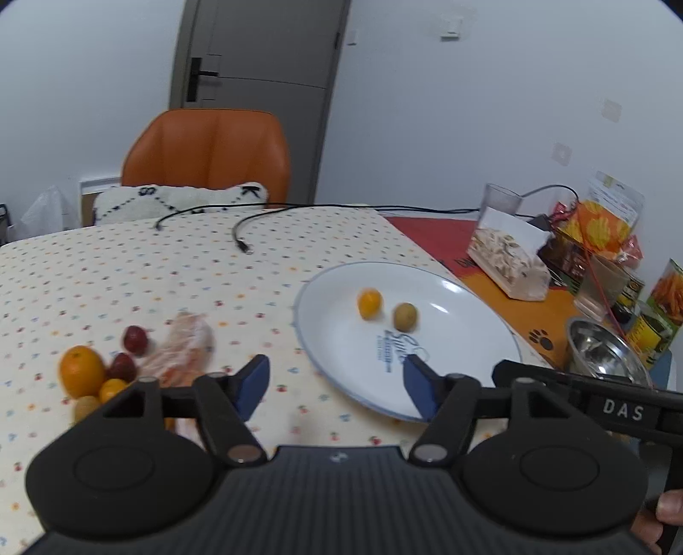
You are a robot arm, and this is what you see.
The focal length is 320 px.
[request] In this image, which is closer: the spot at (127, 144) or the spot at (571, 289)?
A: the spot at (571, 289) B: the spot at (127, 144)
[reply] A
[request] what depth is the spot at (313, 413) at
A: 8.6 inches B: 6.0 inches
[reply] A
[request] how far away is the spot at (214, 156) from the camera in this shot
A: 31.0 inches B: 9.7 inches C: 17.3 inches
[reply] A
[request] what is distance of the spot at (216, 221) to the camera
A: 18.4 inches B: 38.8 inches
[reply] A
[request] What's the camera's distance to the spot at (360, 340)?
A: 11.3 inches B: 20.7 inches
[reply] A
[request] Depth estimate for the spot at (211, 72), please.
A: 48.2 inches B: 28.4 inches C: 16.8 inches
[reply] A
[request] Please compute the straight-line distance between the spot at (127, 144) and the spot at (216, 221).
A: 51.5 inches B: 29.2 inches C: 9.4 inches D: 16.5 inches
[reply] A
